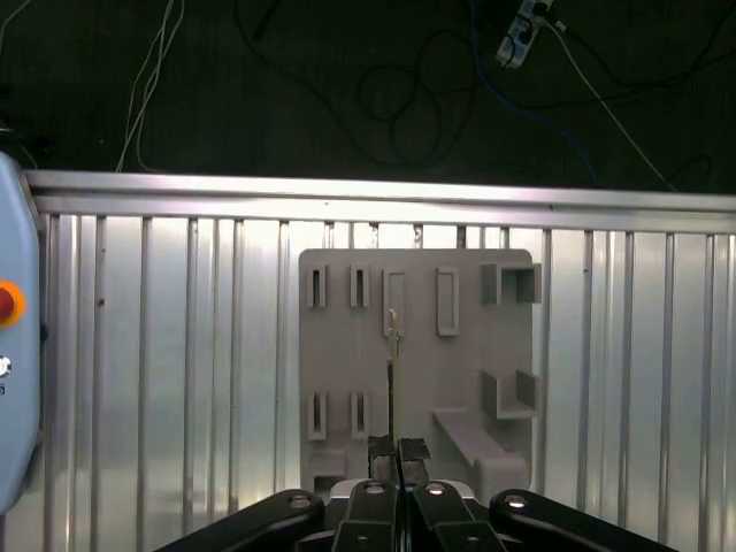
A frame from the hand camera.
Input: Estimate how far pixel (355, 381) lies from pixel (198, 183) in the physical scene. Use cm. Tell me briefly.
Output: 22.2 cm
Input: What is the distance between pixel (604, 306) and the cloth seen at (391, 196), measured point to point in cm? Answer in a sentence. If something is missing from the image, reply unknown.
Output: unknown
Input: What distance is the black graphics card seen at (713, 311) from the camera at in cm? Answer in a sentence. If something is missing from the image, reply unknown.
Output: unknown
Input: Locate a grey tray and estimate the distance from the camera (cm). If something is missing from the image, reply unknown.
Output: (460, 357), 40.4 cm
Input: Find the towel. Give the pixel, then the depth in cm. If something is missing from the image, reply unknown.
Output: unknown
